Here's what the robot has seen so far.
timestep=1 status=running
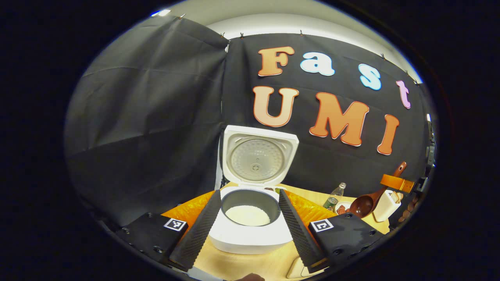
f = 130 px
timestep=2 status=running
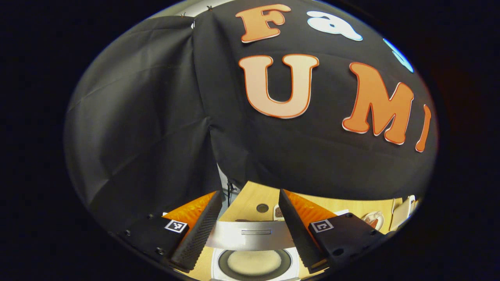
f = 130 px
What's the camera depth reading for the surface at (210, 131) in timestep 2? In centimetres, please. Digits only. 77
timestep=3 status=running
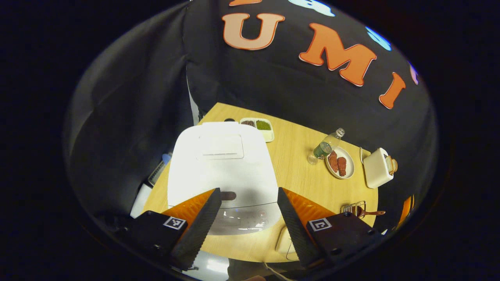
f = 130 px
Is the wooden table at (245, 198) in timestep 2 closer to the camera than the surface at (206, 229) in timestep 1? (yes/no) No.
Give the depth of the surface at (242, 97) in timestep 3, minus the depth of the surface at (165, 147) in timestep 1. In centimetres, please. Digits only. 11
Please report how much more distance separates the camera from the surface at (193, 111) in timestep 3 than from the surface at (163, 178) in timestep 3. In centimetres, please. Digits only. 66
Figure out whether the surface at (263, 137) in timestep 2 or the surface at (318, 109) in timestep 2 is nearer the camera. surface at (318, 109) in timestep 2
